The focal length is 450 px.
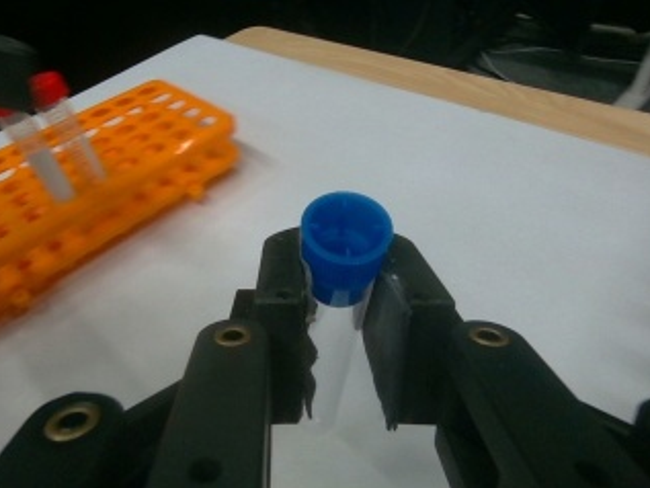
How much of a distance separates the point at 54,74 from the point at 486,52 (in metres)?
1.892

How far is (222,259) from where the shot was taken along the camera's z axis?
29.4cm

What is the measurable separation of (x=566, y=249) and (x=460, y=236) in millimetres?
61

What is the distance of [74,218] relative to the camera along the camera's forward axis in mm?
269

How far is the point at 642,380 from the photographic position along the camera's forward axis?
8.69 inches

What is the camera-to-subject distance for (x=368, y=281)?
0.078 m

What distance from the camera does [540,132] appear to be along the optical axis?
0.366 metres

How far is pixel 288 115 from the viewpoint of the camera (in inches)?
16.40

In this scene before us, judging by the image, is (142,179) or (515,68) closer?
(142,179)

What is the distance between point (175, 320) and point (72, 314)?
70mm

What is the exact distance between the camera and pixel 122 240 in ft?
1.026

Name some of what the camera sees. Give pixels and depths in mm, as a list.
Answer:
- blue cap (347,236): 81 mm
- red-capped tube (62,122): 249 mm

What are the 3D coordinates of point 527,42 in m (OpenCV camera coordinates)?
(0.812, -0.813, 1.852)

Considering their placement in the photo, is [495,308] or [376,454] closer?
[376,454]

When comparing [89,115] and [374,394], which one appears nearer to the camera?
[374,394]

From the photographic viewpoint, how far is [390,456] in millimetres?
202

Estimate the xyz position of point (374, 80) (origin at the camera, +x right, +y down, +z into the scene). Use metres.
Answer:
(0.053, -0.177, 0.490)

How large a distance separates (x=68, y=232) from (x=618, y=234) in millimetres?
350
